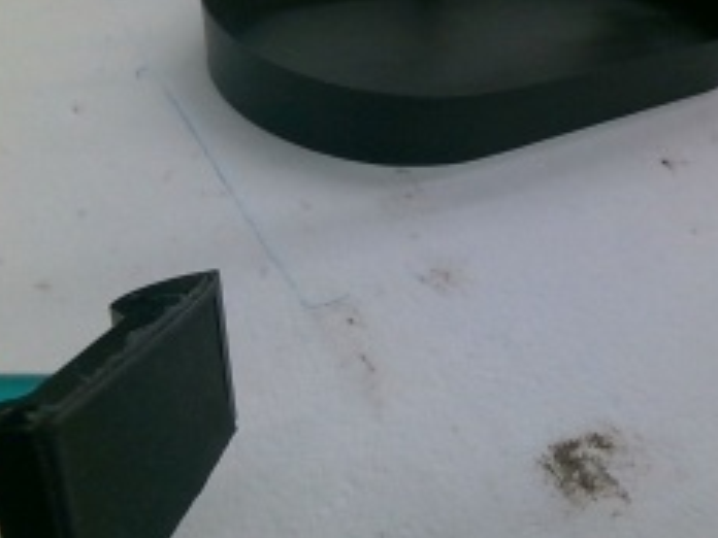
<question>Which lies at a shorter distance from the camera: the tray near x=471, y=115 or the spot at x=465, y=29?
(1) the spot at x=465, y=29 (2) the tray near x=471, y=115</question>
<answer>2</answer>
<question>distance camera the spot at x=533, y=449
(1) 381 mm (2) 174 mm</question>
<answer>2</answer>
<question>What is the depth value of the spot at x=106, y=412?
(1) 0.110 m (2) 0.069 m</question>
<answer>2</answer>
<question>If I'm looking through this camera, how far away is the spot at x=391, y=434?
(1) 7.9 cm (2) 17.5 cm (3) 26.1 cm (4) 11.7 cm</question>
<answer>2</answer>
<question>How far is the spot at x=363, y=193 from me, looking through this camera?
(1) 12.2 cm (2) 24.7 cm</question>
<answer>2</answer>
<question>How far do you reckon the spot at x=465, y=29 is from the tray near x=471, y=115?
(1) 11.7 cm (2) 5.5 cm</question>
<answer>1</answer>
